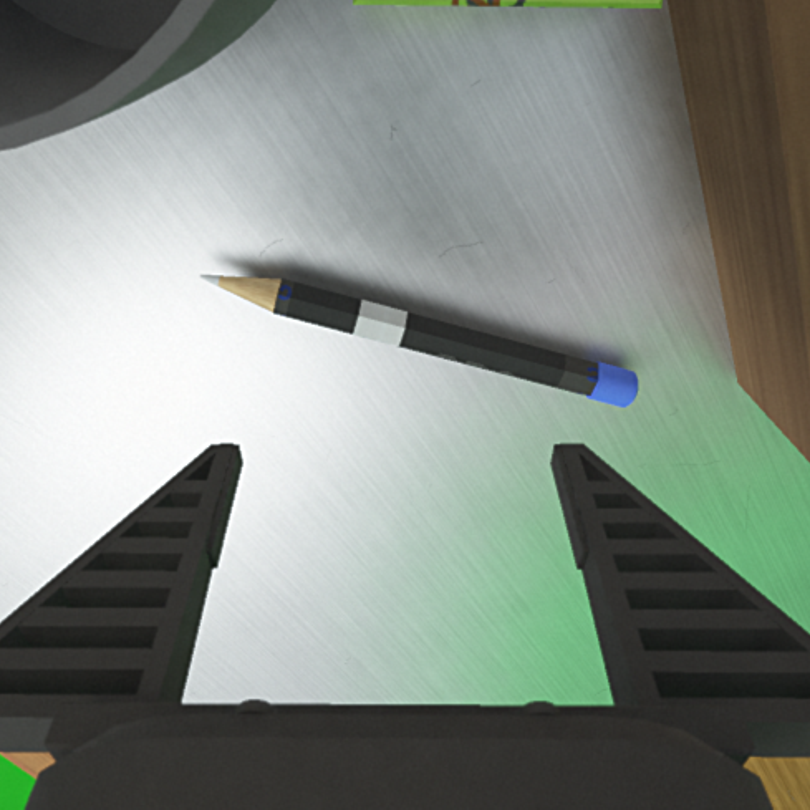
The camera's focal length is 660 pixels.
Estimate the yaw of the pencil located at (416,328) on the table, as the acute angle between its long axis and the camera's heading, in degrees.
72 degrees
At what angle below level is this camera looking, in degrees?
58 degrees
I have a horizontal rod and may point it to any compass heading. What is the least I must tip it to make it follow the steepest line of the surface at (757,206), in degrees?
90 degrees
